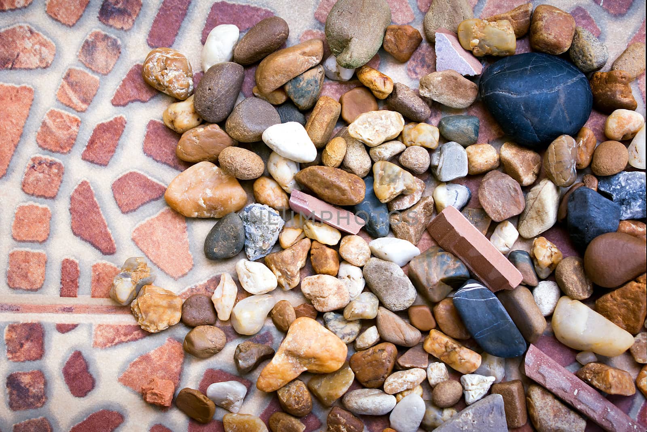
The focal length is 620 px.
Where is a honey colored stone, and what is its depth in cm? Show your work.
Pixel: (303, 354)
Endpoints: (256, 382), (335, 335)
Apparent size = √((335 − 256)² + (382 − 335)²) = 92 px
True size ≈ 5.1 cm
Depth = focal length × true size / apparent size = 620 × 5.1 / 92 = 34.4 cm
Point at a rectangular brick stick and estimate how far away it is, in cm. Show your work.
Pixel: (474, 250)
Endpoints: (436, 216), (515, 288)
Apparent size = √((515 − 436)² + (288 − 216)²) = 107 px
True size ≈ 6.0 cm
Depth = focal length × true size / apparent size = 620 × 6.0 / 107 = 34.8 cm
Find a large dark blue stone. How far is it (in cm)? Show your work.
Pixel: (535, 98)
Endpoints: (480, 84), (590, 111)
Apparent size = √((590 − 480)² + (111 − 84)²) = 113 px
True size ≈ 6.4 cm
Depth = focal length × true size / apparent size = 620 × 6.4 / 113 = 35.1 cm
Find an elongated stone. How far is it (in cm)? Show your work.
Pixel: (488, 320)
Endpoints: (461, 287), (517, 356)
Apparent size = √((517 − 461)² + (356 − 287)²) = 89 px
True size ≈ 4.9 cm
Depth = focal length × true size / apparent size = 620 × 4.9 / 89 = 34.1 cm
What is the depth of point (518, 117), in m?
0.352
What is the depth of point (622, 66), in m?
0.360
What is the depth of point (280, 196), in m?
0.367
